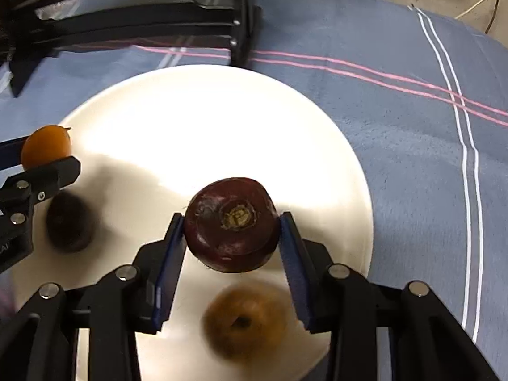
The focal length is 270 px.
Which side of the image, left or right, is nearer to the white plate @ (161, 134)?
Left
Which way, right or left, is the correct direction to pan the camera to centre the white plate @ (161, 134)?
Left
